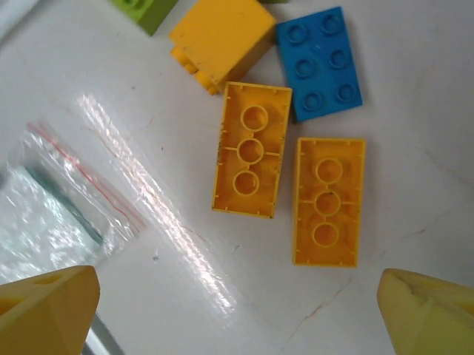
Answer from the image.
- If you cut the picture in two and binned the half with the blue brick near (313,41), which half, left or right, did you bin?
- Right
- With scissors working up from the picture's bottom, which of the yellow plastic brick near (255,109) or the blue brick near (313,41) do they reach first?
- The yellow plastic brick
